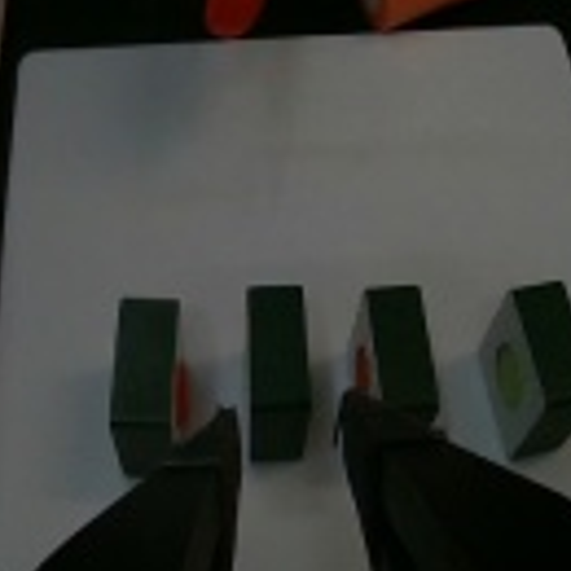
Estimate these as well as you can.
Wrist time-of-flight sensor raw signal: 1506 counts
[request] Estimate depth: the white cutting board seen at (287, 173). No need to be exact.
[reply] around 289 mm
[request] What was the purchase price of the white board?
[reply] The photo cannot show that.
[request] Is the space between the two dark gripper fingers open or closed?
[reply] The space between the two gripper fingers is open.
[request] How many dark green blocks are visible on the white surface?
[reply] Four blocks.
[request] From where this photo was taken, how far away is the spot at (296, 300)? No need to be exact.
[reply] around 225 mm
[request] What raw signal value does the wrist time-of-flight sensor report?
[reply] The wrist time-of-flight sensor reports a raw signal of 1506 counts.
